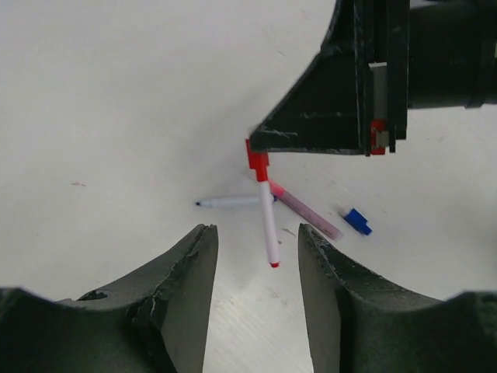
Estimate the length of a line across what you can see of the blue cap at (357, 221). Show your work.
Physical span ≈ 3.4 cm
Opposite edges: (348, 212), (369, 233)
Span in pixels = √((369 − 348)² + (233 − 212)²) = 30 px
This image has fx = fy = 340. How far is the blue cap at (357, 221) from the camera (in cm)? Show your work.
Distance from the camera = focal length × physical span / span in pixels = 340 × 3.4 / 30 = 38.5 cm
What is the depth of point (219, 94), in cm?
41.7
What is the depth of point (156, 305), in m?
0.069
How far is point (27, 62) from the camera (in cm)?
36.7
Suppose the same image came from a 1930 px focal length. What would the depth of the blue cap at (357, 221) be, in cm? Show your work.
Distance from the camera = focal length × physical span / span in pixels = 1930 × 3.4 / 30 = 218.7 cm
